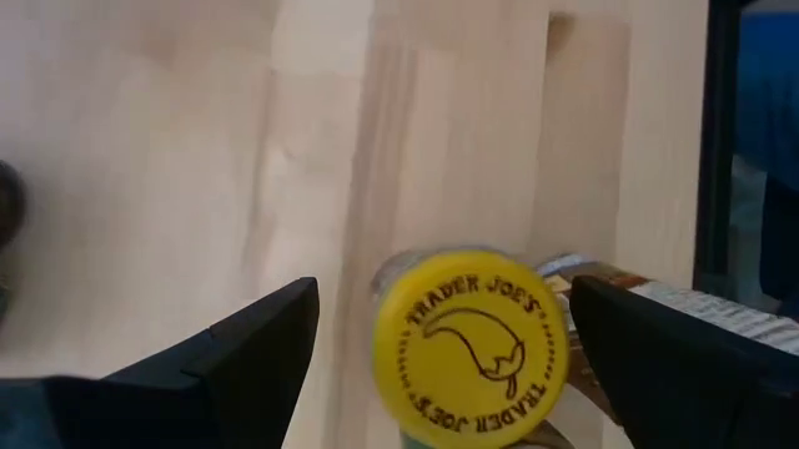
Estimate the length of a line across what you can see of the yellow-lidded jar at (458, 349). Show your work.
Physical size ≈ 4.6 cm
Edge pixels: (372, 349), (567, 349)
Size in the image = 567 − 372 = 195 px
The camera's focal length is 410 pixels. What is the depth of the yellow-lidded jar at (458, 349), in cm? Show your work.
Depth = focal length × physical size ÷ size in the image = 410 × 4.6 ÷ 195 = 9.7 cm
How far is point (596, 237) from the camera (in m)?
0.210
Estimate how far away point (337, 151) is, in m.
0.201
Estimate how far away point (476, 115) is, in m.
0.209
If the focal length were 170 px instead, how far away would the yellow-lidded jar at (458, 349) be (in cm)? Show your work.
Depth = focal length × physical size ÷ size in the image = 170 × 4.6 ÷ 195 = 4.0 cm
